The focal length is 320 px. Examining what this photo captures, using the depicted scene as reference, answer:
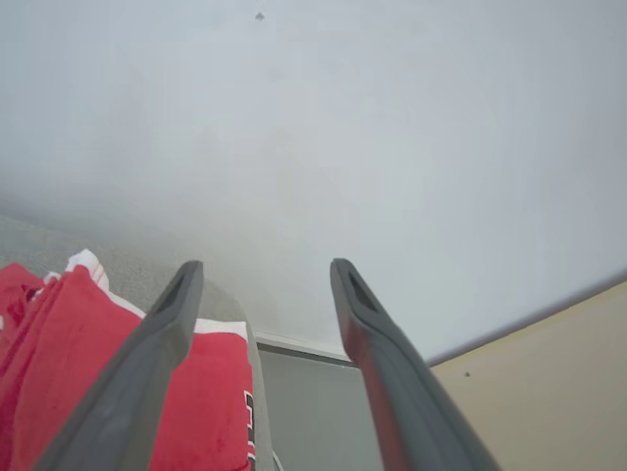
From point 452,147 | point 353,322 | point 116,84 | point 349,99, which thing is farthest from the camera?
point 452,147

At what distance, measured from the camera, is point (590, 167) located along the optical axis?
1.517ft

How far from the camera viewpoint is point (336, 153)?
36.7 cm

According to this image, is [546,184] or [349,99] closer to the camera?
[349,99]

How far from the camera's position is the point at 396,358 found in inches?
2.87

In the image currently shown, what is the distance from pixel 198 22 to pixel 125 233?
0.24 metres

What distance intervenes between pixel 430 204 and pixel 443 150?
75mm

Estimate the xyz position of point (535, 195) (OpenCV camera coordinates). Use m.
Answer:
(0.302, -0.054, 0.471)

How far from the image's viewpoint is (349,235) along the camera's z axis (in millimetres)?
448

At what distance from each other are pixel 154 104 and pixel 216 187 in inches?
4.02

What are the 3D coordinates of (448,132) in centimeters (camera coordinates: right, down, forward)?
(14.9, -11.4, 38.2)

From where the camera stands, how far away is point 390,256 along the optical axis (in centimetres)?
49.5

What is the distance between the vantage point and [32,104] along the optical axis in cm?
26.2

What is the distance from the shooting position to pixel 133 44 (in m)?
0.26

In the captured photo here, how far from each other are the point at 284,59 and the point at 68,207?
27.8 centimetres

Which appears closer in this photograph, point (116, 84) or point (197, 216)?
point (116, 84)

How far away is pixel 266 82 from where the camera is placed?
0.997 feet
